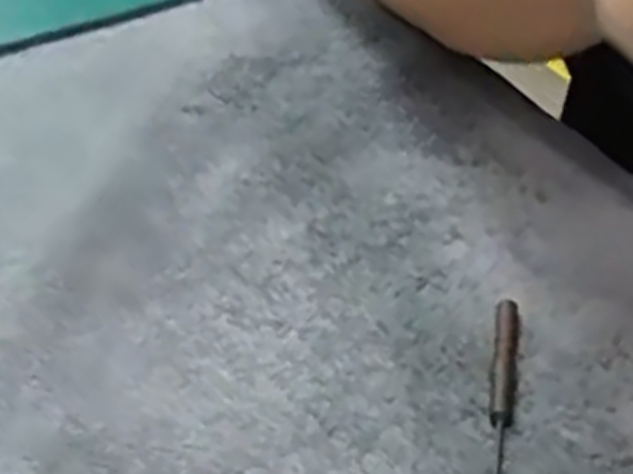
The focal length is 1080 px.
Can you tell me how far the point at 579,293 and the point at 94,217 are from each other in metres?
0.127

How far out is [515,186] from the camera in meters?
0.305

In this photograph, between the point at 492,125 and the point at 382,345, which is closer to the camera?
the point at 382,345

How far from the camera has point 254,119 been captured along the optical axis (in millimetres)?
325

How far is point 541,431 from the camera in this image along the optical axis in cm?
24.6

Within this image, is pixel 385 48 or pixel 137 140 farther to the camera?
pixel 385 48

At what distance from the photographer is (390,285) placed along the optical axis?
278 mm

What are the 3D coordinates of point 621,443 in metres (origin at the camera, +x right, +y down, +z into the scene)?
(0.066, 0.045, 0.244)

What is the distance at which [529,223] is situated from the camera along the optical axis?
29.5 cm

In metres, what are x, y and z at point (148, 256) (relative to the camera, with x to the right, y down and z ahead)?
(-0.044, 0.005, 0.281)

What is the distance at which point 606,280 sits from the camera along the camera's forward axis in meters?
0.279

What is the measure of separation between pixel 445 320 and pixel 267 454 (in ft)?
0.192

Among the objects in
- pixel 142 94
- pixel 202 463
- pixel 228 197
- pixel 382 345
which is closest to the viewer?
pixel 202 463

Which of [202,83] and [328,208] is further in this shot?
[202,83]

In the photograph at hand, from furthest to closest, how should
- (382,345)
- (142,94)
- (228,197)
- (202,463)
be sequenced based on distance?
(142,94), (228,197), (382,345), (202,463)

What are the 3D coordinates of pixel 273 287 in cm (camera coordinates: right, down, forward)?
(-1.1, 1.3, 27.6)

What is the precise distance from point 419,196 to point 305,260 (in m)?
0.041

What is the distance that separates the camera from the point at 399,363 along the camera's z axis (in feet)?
0.850

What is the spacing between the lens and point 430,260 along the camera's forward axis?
0.285m

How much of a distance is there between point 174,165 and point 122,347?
67 millimetres

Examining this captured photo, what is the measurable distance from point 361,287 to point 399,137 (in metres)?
0.062

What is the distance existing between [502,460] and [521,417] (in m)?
0.013

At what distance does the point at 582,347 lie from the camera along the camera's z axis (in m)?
0.264
